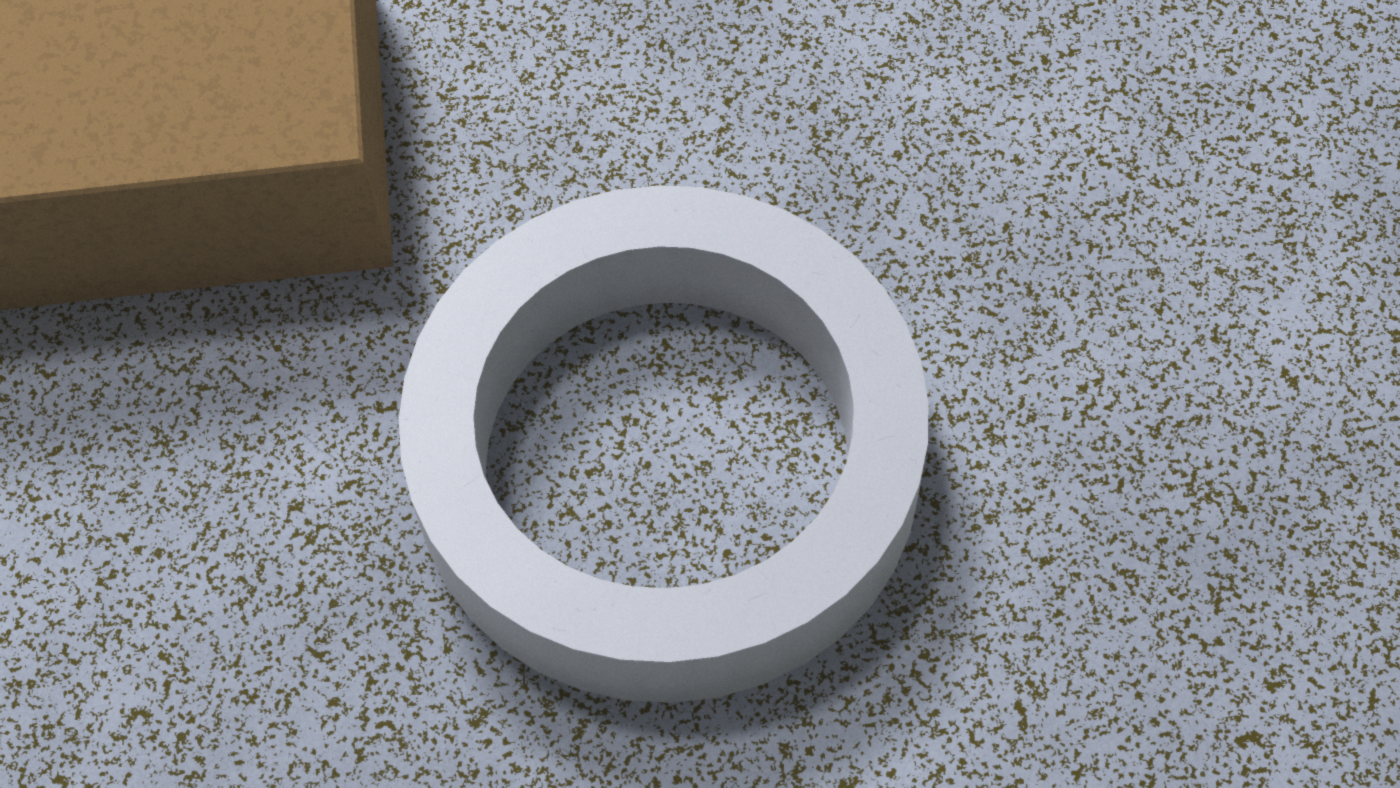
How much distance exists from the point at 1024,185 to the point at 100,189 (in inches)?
7.83

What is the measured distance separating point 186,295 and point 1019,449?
0.602 feet

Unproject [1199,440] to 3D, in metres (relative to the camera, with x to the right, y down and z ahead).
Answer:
(0.105, 0.010, 0.451)

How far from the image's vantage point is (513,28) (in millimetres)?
502

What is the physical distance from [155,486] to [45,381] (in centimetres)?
3.6

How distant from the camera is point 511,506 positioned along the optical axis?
0.447 metres

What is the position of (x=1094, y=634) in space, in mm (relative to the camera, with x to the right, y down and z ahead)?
(79, 48, 432)

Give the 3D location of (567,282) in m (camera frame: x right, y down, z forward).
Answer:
(-0.028, -0.023, 0.448)

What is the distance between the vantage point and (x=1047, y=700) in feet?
1.399

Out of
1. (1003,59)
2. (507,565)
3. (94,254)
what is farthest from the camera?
(1003,59)

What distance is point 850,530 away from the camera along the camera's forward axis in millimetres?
417

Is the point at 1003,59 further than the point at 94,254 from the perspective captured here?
Yes

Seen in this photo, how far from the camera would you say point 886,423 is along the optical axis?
428 millimetres

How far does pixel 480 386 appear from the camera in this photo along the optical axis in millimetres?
436

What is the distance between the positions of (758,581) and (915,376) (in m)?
0.054

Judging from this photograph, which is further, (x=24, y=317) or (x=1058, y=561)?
(x=24, y=317)

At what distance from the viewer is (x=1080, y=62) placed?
495mm

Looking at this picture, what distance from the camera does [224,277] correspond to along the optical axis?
1.535 feet

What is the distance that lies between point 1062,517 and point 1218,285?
0.067m

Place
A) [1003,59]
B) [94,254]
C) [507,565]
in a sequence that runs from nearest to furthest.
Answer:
1. [507,565]
2. [94,254]
3. [1003,59]

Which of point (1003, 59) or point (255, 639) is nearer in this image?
point (255, 639)

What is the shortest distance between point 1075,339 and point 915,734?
0.314ft

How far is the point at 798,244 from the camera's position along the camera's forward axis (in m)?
0.446
